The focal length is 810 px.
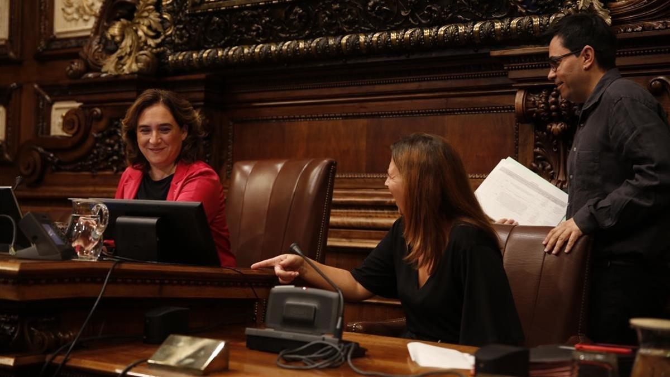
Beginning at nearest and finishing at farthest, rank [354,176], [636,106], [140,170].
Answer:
[636,106] → [140,170] → [354,176]

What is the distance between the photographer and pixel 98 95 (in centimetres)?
427

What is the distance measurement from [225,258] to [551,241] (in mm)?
1081

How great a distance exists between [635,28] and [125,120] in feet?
6.12

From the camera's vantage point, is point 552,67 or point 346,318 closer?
point 552,67

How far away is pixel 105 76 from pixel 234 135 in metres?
0.78

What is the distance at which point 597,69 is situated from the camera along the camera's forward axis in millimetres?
2711

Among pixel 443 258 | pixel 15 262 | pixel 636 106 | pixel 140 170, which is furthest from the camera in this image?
pixel 140 170

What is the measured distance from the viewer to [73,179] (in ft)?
14.3

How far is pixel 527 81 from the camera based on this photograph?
308 centimetres

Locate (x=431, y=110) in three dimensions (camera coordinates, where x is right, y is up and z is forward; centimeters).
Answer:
(41, 33, 348)

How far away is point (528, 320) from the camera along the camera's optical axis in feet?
7.63

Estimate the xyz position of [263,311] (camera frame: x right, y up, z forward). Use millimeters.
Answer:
(-196, -339, 2232)

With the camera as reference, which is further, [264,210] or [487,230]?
[264,210]

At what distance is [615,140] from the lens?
2541 mm

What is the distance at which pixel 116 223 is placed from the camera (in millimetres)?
2205

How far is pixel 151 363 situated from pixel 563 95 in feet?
5.97

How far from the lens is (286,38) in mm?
3754

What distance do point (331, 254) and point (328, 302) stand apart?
1.86 m

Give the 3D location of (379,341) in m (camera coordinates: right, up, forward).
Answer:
(0.10, -0.35, 1.86)

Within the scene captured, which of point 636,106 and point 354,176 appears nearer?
point 636,106

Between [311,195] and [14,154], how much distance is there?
273 cm

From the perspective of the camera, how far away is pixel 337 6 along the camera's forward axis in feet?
11.8
